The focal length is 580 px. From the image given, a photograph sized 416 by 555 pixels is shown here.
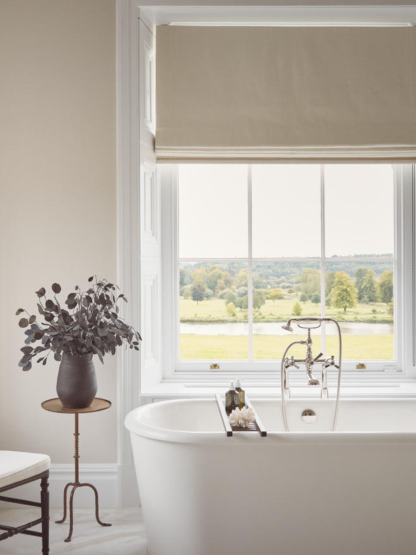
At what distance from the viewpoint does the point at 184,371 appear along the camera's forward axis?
3.29 m

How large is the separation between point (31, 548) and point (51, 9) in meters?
2.55

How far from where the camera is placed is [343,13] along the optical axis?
3.03m

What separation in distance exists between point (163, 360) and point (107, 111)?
54.7 inches

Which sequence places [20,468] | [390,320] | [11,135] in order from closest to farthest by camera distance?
[20,468]
[11,135]
[390,320]

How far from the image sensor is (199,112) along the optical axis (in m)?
3.07

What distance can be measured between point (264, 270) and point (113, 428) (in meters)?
1.21

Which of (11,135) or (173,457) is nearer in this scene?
(173,457)

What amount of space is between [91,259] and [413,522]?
182 cm

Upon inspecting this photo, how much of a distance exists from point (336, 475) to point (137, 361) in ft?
3.75

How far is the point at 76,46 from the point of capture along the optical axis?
288 centimetres

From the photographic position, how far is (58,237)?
2894mm

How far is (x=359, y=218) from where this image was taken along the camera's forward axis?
3.38 meters

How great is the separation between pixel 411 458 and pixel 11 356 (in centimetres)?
190

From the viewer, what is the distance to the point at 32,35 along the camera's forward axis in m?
2.87

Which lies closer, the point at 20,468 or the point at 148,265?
the point at 20,468

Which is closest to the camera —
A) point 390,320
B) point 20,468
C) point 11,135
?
point 20,468

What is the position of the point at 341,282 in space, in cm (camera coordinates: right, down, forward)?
(76, 3, 336)

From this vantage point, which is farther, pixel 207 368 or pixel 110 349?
pixel 207 368

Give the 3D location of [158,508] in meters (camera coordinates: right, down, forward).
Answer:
(-0.20, 0.91, 2.29)

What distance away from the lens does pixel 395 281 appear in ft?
11.1

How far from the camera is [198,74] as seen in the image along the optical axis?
10.1 ft

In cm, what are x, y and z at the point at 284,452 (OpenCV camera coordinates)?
(28, 66, 219)
